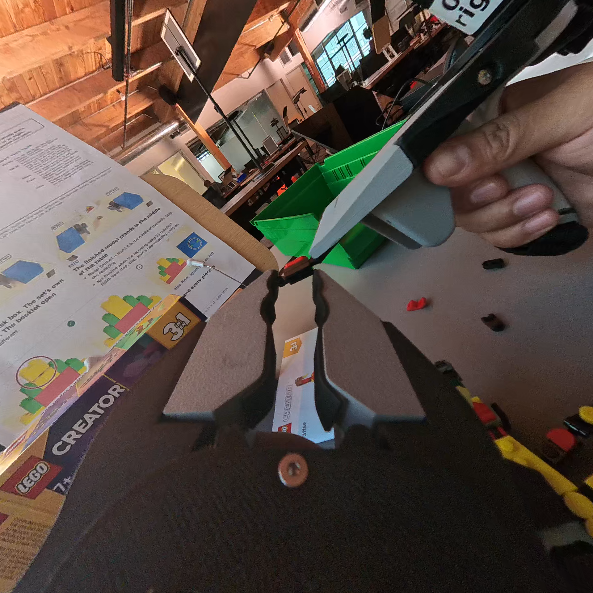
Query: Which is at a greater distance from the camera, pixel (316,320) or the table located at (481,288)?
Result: The table located at (481,288), by depth.
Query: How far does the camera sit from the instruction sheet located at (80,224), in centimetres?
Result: Somewhere near 29.2 centimetres.
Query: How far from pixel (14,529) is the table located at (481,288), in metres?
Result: They're about 0.362 metres apart.
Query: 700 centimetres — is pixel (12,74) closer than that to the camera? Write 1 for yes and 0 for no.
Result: 1
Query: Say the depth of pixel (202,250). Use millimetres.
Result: The depth is 323 millimetres.
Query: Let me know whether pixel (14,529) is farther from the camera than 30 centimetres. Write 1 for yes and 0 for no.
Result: 0
